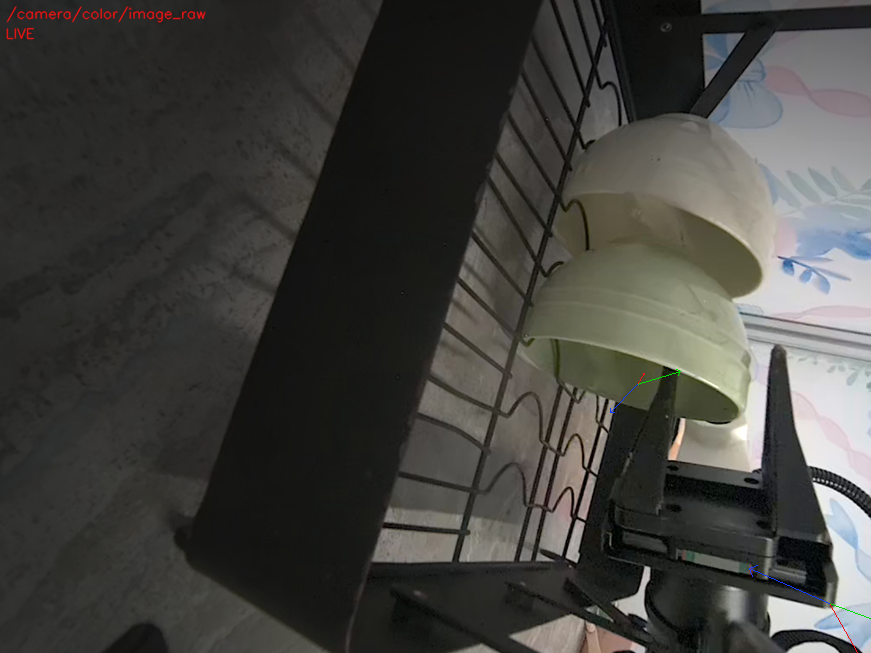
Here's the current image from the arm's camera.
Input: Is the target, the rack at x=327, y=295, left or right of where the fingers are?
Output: Left.
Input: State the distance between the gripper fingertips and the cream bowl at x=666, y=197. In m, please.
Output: 0.217m.
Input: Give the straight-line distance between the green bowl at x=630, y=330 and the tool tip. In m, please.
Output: 0.173m.
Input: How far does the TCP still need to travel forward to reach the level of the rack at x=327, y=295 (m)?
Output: 0.059m.
